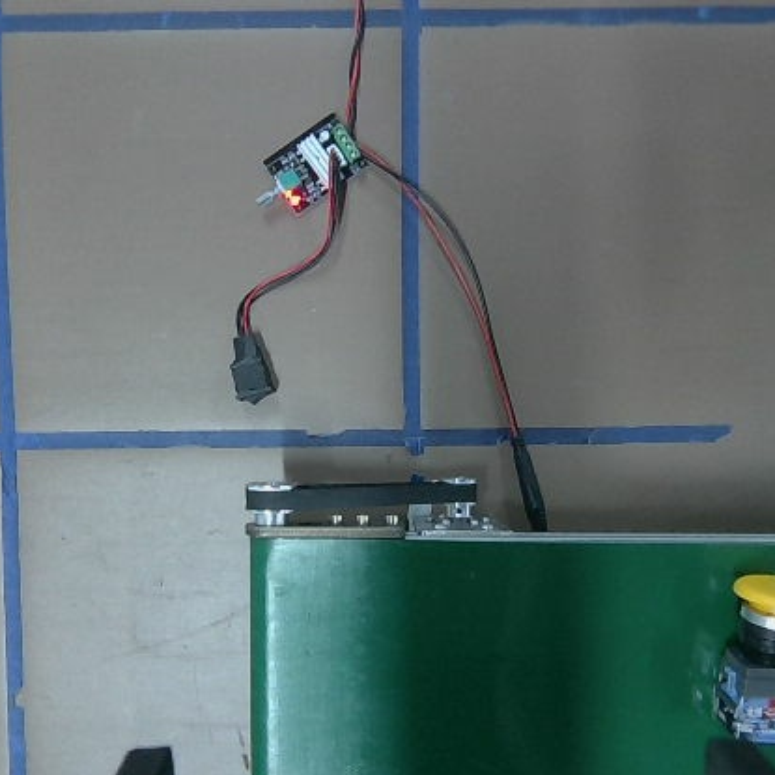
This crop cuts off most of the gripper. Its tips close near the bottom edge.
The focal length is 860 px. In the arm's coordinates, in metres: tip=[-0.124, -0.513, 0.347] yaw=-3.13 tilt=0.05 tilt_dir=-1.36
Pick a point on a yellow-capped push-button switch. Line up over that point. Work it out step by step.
Yellow-capped push-button switch: pixel (774, 596)
Going straight down, the gripper lands at: (395, 530)
Error right in the image ≈ 0.186 m
Error up in the image ≈ -0.032 m
Image right, in the arm's axes = (cos(yaw), sin(yaw)) = (cos(-3.13), sin(-3.13)) = (-1.000, -0.012)
Image up, in the arm's axes = (-sin(yaw), cos(yaw)) = (0.012, -1.000)
Move = error right * image right + error up * image up = 0.186 * (-1.000, -0.012) + (-0.032) * (0.012, -1.000) = (-0.186, 0.030) m
New position = tip + move = (-0.124, -0.513) + (-0.186, 0.030) = (-0.310, -0.483) m
Length of the move = sqrt((-0.186)^2 + 0.030^2) = 0.188 m
Lined up before moving (within 0.02 m)? 0.188 >= 0.02, so no
